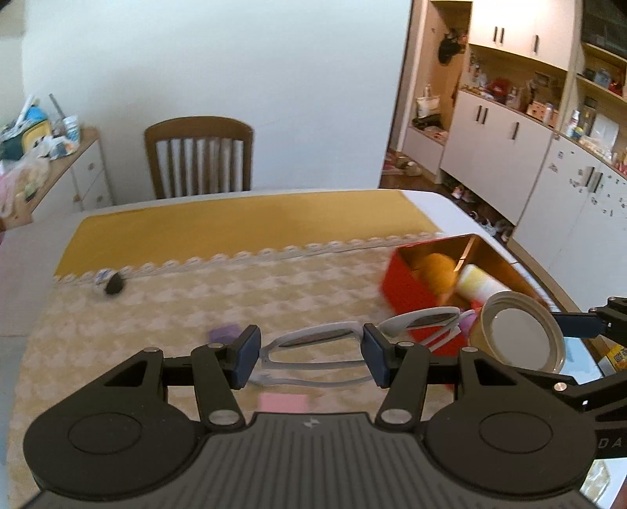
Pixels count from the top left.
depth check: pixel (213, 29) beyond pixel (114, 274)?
Yes.
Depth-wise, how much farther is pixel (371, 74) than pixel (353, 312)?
70.4 centimetres.
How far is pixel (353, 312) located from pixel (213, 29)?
106.4 centimetres.
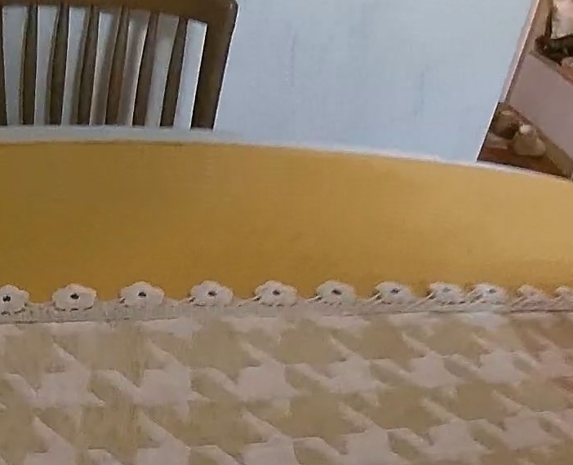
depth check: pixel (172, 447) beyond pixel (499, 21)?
No.
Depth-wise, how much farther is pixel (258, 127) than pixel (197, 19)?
33.1 centimetres.
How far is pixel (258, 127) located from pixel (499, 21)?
56.8 centimetres.
